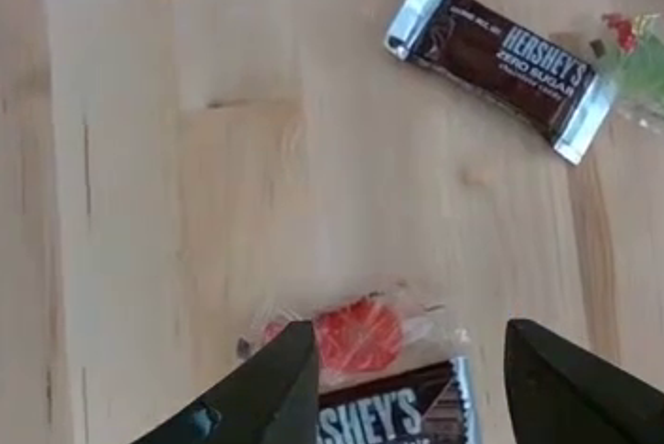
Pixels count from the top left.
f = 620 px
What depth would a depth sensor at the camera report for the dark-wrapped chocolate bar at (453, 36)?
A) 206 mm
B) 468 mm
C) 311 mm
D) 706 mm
A)

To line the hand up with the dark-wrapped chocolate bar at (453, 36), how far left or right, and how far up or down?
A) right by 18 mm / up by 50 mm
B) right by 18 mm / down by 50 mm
A)

